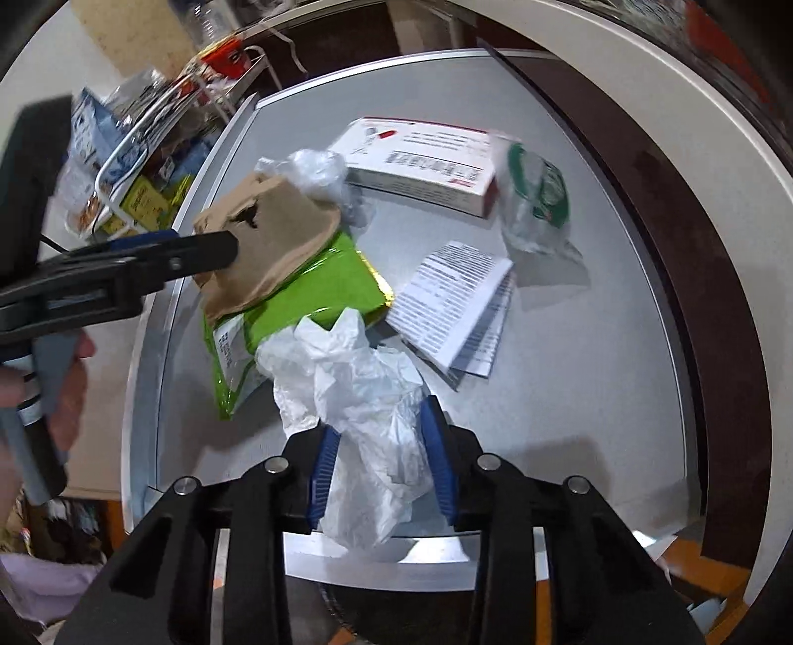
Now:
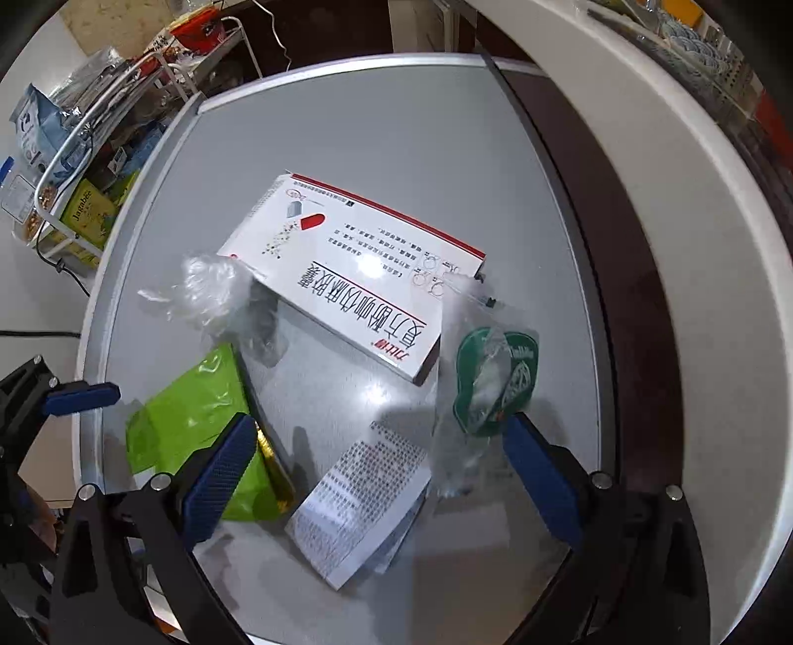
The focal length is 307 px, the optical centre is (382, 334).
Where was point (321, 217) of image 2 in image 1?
[393, 131]
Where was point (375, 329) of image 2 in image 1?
[448, 174]
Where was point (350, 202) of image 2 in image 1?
[411, 123]
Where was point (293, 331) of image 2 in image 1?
[378, 203]
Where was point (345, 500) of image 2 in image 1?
[445, 274]
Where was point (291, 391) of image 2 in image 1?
[382, 237]
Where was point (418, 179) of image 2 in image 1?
[454, 119]
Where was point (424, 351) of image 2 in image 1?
[485, 182]
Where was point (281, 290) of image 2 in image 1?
[372, 167]
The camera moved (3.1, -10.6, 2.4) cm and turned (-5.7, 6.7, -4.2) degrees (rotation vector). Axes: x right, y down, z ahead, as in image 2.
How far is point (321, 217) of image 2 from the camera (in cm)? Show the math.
Same point in image 1: (393, 131)
Lens distortion: too large to triangulate
Depth ~ 15.1 cm
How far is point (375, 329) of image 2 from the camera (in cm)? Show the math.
Same point in image 1: (448, 174)
Lens distortion: too large to triangulate
Depth ~ 13.2 cm
